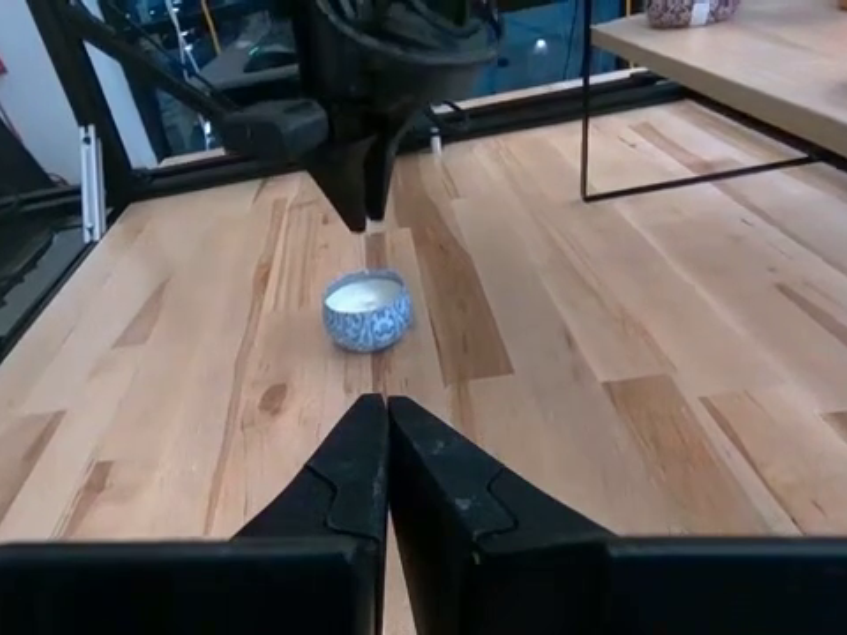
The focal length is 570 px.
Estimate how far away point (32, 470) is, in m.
0.364
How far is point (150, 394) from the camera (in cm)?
40.8
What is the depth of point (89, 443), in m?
0.375
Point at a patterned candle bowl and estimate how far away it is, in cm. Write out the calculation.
Position in the image: (369, 314)
Opposite edges: (323, 311), (412, 311)
Apparent size = 412 - 323 = 89 px
Real size ≈ 6.1 cm
Distance from the camera = focal length × real size / apparent size = 570 × 6.1 / 89 = 39.1 cm
